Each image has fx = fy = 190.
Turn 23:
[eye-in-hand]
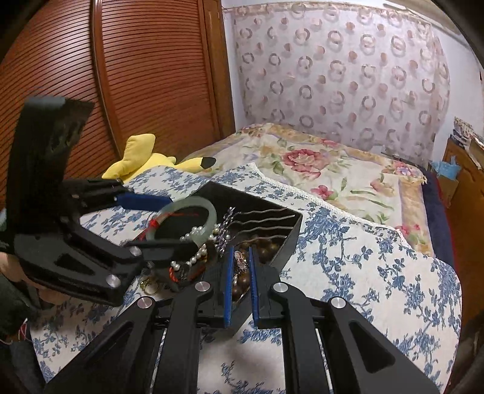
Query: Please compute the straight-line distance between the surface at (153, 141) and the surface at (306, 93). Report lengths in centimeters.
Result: 163.5 cm.
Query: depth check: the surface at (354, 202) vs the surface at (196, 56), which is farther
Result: The surface at (196, 56).
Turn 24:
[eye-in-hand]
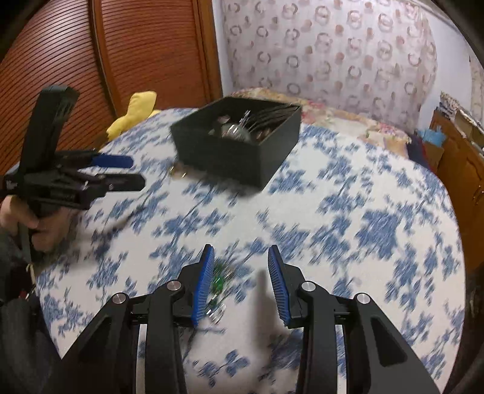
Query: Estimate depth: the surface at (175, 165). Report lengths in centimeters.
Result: 24.6 cm.
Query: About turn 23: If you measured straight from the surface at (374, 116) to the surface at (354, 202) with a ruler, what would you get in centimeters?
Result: 132.3 cm.
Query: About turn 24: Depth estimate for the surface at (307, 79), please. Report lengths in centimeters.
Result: 154.2 cm.
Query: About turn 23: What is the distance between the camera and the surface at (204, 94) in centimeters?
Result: 105.6 cm.
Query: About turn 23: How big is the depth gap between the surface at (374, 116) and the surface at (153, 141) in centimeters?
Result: 68.3 cm.
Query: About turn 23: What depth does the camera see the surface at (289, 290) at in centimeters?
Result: 7.6 cm.
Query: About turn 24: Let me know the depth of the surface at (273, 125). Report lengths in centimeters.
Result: 25.6 cm.
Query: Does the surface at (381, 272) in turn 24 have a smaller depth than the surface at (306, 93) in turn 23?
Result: Yes.
